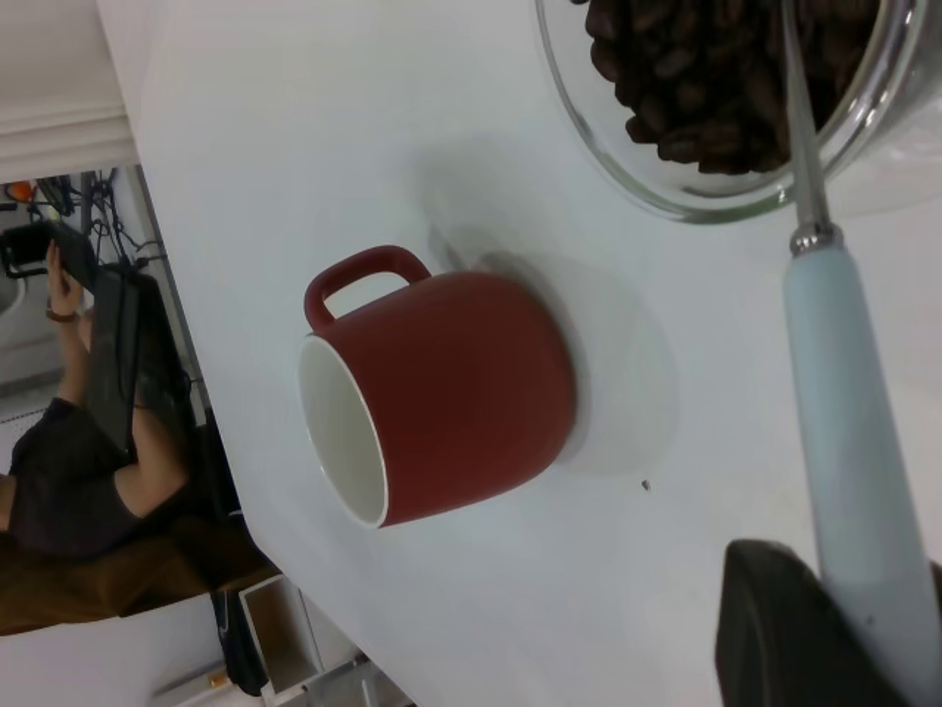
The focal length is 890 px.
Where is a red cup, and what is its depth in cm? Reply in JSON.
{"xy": [439, 386], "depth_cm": 31.9}
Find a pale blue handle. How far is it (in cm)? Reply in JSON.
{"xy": [872, 556], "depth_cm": 10.6}
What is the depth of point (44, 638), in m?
3.298
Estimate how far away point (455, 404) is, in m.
0.321
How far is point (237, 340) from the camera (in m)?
0.774
